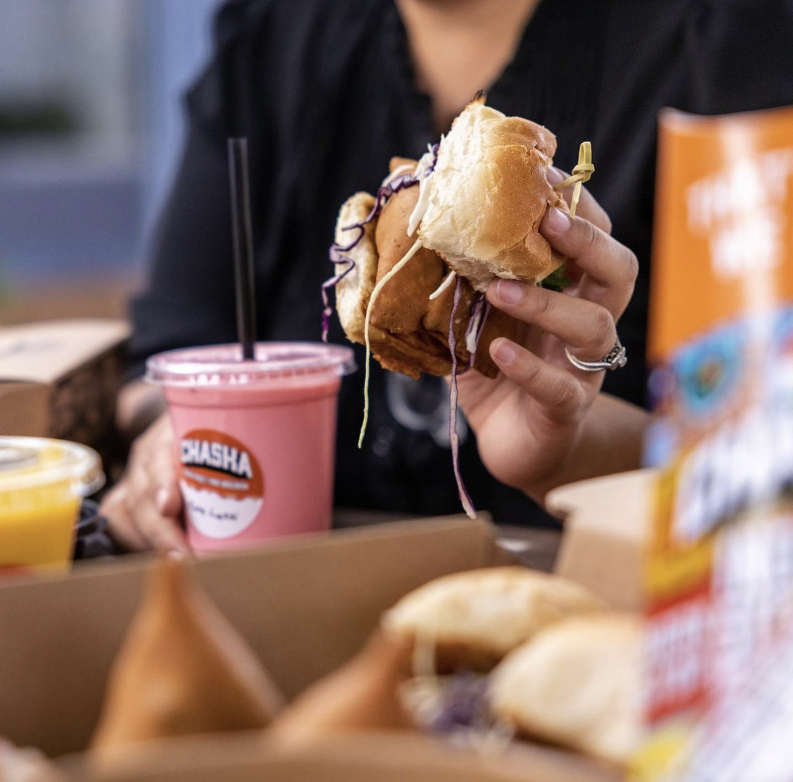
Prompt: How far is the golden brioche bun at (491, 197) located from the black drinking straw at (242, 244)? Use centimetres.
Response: Close to 17.6 centimetres.

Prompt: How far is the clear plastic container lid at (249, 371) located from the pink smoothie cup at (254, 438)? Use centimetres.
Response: Close to 3.4 centimetres.

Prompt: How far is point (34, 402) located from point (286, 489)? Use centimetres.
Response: Close to 15.7 centimetres.

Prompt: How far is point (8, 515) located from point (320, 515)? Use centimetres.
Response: Close to 20.4 centimetres.

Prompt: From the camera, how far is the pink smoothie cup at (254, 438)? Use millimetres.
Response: Estimated at 782 millimetres.

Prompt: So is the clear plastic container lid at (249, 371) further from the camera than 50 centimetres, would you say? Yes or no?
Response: Yes.

